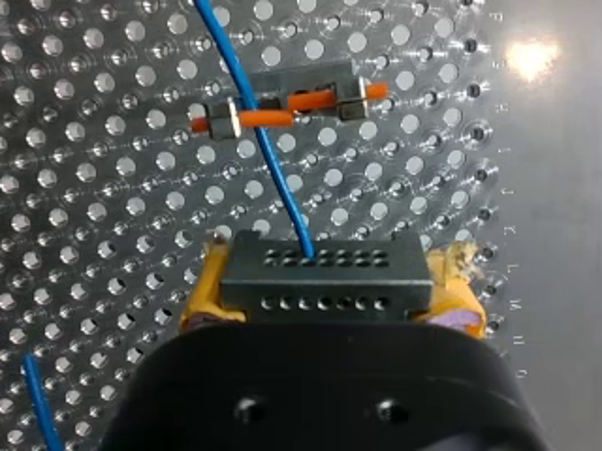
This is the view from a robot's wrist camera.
The surface at 47,188 has a depth from the camera of 290 millimetres.
The surface at 574,262 and the surface at 572,373 sit about 63 millimetres from each other.
The camera is separated from the surface at 572,373 by 298 millimetres.
The camera is separated from the surface at 444,121 by 269 millimetres.
The z-distance from the camera to the surface at 593,192 is 273 millimetres.
The distance from the surface at 444,121 to the surface at 44,395 is 259 millimetres.
The 3D distance between the surface at 47,188 and the surface at 578,425 comes to 309 millimetres.
